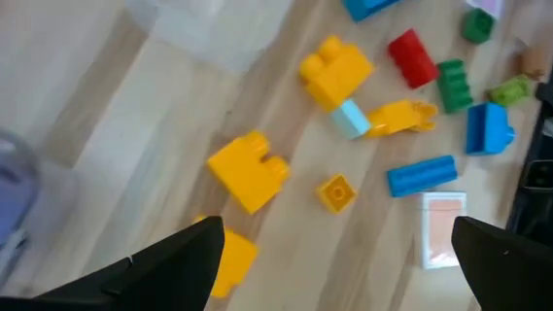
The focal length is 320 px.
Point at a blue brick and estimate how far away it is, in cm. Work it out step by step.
Location: (420, 176)
Edge pixels: (418, 162), (425, 188)
Size in the image = √((425 − 418)² + (188 − 162)²) = 27 px
Actual size ≈ 3.3 cm
Depth = focal length × actual size / size in the image = 320 × 3.3 / 27 = 39.1 cm
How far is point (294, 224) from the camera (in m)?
0.336
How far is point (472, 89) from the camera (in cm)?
42.9
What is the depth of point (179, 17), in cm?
30.2
